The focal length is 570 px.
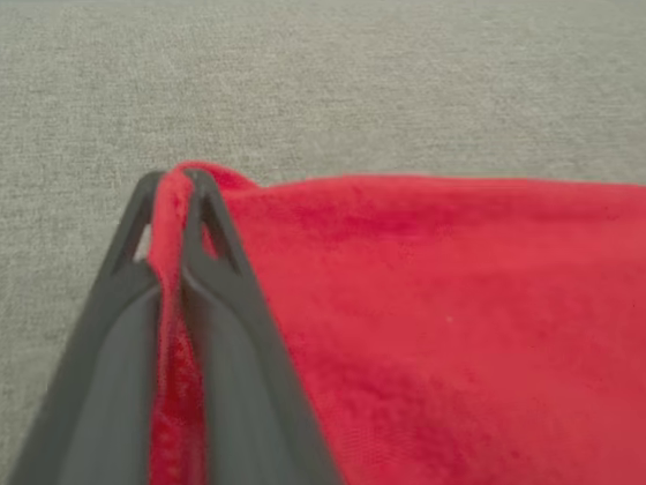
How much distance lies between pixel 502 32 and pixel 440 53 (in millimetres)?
45

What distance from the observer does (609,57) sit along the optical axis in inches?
10.77

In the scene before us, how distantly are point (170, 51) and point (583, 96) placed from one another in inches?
6.29

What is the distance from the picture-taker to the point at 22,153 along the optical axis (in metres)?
0.161

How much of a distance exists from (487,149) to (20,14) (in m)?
0.200

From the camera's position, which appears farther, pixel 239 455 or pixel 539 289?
pixel 539 289

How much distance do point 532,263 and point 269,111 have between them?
0.091m

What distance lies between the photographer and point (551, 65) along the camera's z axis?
0.257 meters

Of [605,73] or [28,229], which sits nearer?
[28,229]

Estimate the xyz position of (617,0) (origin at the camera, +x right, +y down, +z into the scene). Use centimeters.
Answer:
(15.8, -13.2, 33.8)

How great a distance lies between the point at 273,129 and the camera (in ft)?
0.630

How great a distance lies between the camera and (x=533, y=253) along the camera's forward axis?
0.173m

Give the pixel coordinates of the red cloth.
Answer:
(516, 340)

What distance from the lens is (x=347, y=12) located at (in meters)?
0.272

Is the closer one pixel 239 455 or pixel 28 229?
pixel 239 455

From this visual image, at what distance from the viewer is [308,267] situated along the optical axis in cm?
14.5

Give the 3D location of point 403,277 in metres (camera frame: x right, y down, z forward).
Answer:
(0.019, 0.008, 0.153)

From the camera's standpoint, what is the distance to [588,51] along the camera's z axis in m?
0.274
